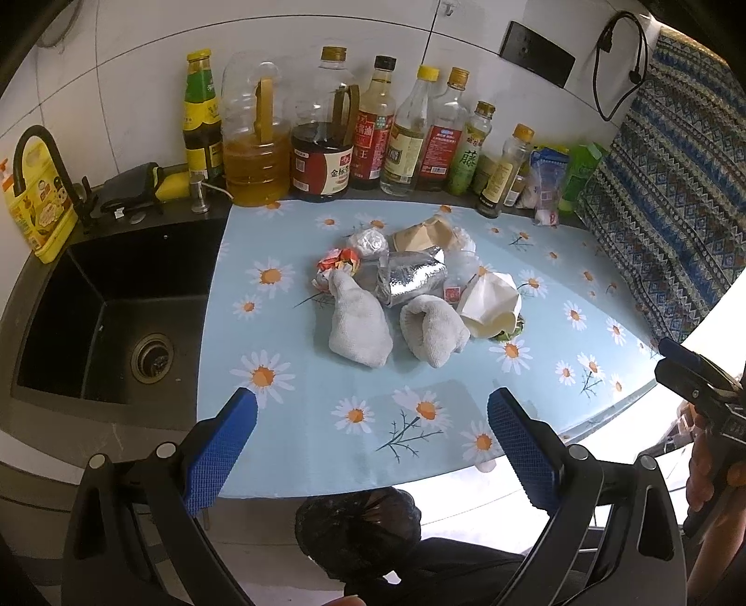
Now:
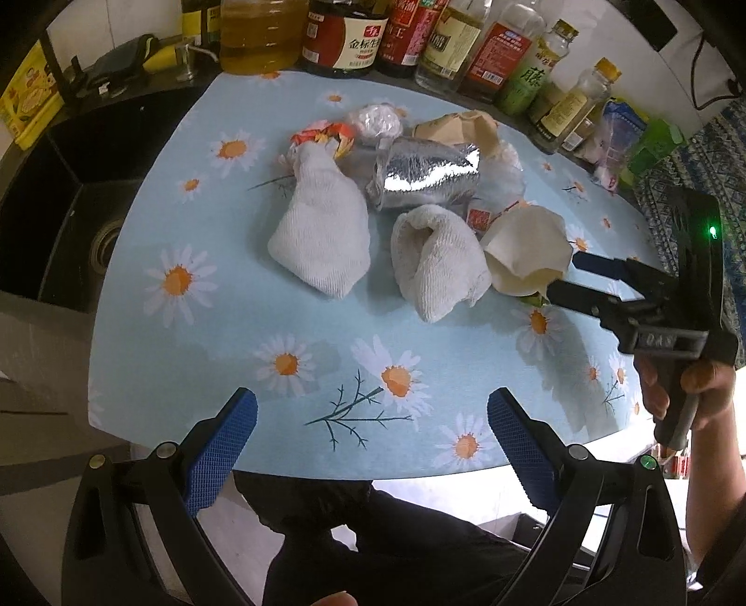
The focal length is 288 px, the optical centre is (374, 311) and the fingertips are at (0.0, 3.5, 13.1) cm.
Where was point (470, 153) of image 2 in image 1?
[437, 253]
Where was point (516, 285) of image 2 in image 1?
[487, 330]
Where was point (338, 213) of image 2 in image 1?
[368, 315]
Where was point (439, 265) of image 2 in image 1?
[435, 333]
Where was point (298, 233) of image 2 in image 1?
[349, 334]
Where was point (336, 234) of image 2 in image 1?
[370, 329]
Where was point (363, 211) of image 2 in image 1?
[381, 310]
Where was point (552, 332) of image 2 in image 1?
[523, 353]
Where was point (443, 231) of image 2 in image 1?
[432, 313]
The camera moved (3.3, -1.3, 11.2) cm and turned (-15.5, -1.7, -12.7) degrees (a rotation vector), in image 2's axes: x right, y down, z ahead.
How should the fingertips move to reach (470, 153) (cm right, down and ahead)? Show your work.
Same point in image 1: (437, 253)
Lens distortion: too large to triangulate
Estimated depth: about 19.6 cm
Right of the camera: about 7.7 cm
Down from the camera: about -12.7 cm
From the fingertips = (right, down, depth) - fingertips = (7.7, -12.7, 19.6) - (0.0, 3.5, 13.1) = (7.7, -16.2, 6.5) cm
Between the fingers? no
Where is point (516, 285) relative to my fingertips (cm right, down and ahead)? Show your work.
Same point in image 1: (487, 330)
Lens distortion: too large to triangulate
Estimated depth: about 21.4 cm
Right of the camera: about 11.6 cm
Down from the camera: about -2.2 cm
From the fingertips = (right, down, depth) - fingertips = (11.6, -2.2, 21.4) - (0.0, 3.5, 13.1) = (11.6, -5.7, 8.3) cm
Between the fingers? no
